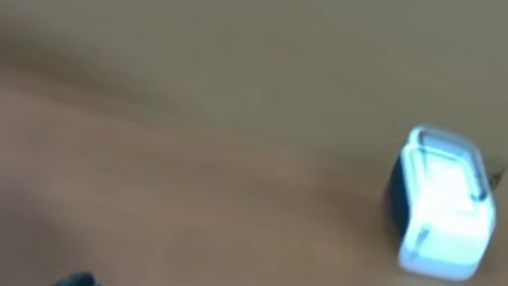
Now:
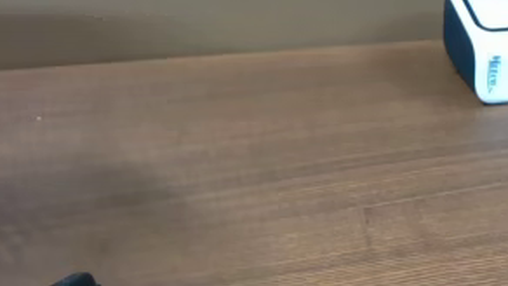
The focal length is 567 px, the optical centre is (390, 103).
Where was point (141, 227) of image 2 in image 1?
[43, 278]
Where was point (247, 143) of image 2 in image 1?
[176, 225]
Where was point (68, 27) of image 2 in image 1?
[47, 43]
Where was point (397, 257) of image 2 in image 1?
out of view
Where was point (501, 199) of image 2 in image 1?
out of view
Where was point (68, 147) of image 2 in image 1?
out of view
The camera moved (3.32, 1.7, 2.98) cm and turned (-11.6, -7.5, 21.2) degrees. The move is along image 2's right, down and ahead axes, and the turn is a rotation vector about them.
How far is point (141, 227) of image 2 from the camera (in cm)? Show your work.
Same point in image 1: (43, 278)
Lens distortion: small
Corrected for the turn = (43, 278) rotated by (11.6, 7.5, -21.2) degrees = (208, 241)
Parallax in x = 208 − 141 = 67 px
Pixels from centre = 208 − 390 = -182 px
Depth = (focal length × move right − pixels from centre × move ahead) / parallax = (567 × 3.32 − (-182) × 2.98) / 67 = (1882.44 − (-542.36)) / 67 = 2424.8 / 67 = 36.2 cm
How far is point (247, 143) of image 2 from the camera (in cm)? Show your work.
Same point in image 1: (176, 225)
Lens distortion: small
Corrected for the turn = (176, 225) rotated by (11.6, 7.5, -21.2) degrees = (295, 160)
Parallax in x = 295 − 247 = 48 px
Pixels from centre = 295 − 390 = -95 px
Depth = (focal length × move right − pixels from centre × move ahead) / parallax = (567 × 3.32 − (-95) × 2.98) / 48 = (1882.44 − (-283.1)) / 48 = 2165.54 / 48 = 45.1 cm
